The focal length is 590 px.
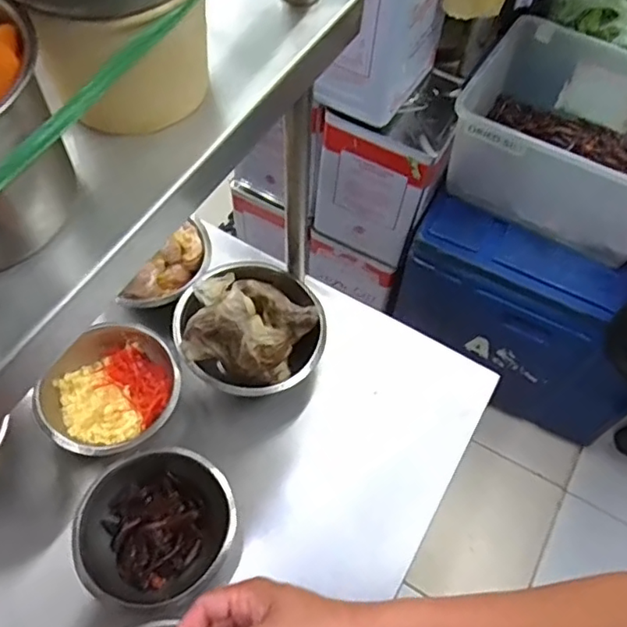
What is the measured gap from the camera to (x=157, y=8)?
0.286 meters

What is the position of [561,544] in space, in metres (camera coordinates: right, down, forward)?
(0.637, 0.593, 1.513)

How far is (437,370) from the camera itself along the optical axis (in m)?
0.722

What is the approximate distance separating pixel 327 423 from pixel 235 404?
0.368 feet

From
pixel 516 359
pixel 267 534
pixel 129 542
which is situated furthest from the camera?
pixel 516 359

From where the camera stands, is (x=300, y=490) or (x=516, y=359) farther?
(x=516, y=359)

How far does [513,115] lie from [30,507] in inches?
46.42

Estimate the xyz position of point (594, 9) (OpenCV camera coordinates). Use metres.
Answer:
(0.637, -0.689, 1.338)

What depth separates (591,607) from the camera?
384 millimetres

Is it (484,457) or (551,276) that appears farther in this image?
(484,457)

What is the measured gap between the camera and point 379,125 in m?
1.102

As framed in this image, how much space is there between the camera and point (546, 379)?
1370 millimetres

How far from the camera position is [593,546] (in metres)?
1.504

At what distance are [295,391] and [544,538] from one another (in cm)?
112.4

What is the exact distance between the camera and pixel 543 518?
153.3cm

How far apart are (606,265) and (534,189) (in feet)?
0.748

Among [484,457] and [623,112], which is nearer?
[623,112]

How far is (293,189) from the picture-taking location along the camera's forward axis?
60.3 centimetres

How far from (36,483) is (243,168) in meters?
1.012

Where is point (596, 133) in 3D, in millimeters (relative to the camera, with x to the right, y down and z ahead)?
(610, -386, 1269)

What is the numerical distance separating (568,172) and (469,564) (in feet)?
3.157

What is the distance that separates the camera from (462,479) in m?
1.569

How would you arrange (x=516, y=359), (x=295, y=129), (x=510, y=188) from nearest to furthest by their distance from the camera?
(x=295, y=129), (x=510, y=188), (x=516, y=359)
